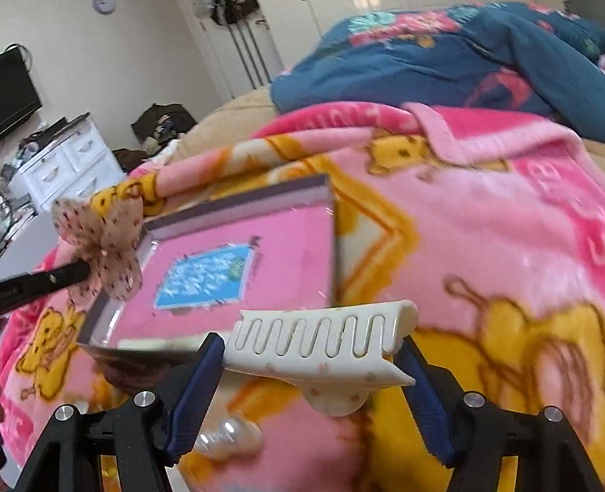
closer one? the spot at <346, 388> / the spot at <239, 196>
The spot at <346, 388>
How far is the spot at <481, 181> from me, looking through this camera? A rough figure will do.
29 cm
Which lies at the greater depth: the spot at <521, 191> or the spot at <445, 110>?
The spot at <445, 110>
